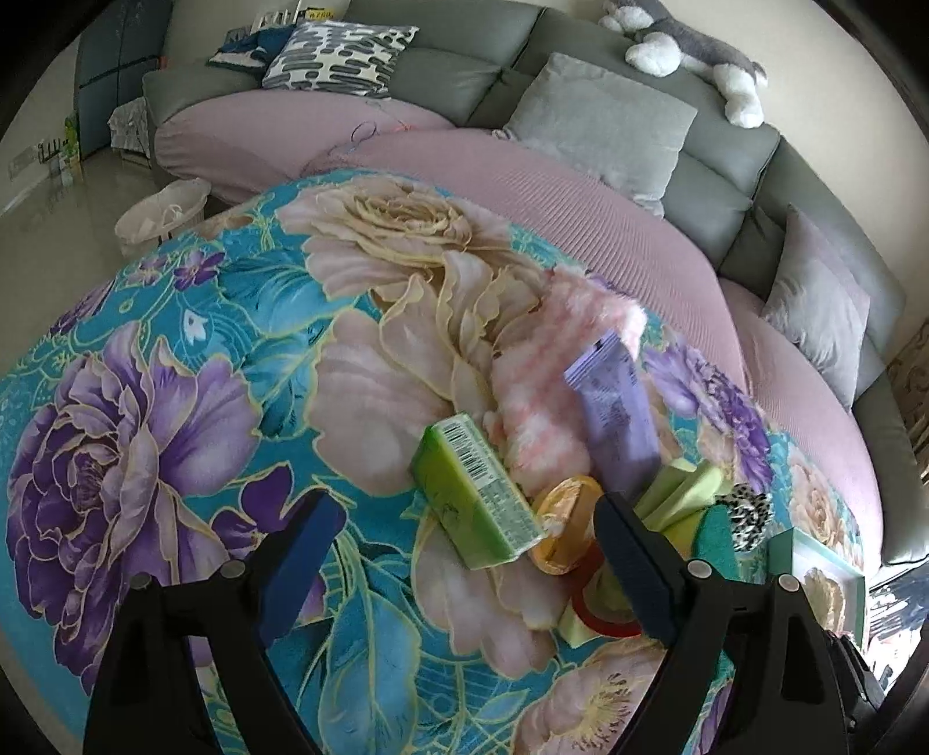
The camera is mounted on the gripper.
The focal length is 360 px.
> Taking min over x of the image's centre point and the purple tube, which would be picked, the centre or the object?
The centre
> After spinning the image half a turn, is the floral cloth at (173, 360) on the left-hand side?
No
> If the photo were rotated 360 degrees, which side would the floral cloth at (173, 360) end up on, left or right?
Left
